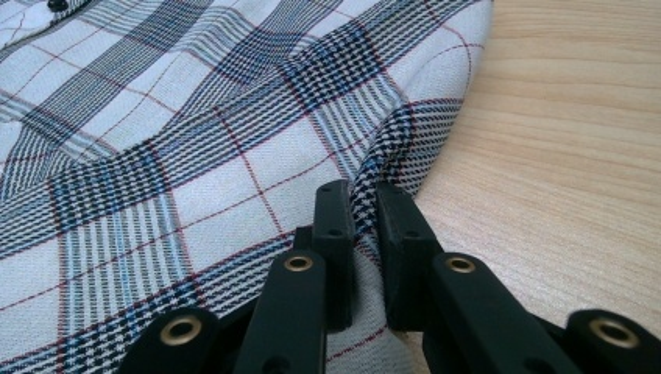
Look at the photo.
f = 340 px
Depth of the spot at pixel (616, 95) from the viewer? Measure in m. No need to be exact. Approximately 0.14 metres.
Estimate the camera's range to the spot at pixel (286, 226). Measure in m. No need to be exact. It's 0.09 metres away.
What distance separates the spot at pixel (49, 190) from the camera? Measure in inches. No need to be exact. Around 4 inches.
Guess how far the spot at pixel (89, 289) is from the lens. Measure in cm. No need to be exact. About 9 centimetres.
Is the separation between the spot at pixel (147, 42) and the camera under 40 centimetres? Yes.
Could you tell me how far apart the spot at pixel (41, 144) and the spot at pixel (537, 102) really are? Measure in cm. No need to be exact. 20 centimetres
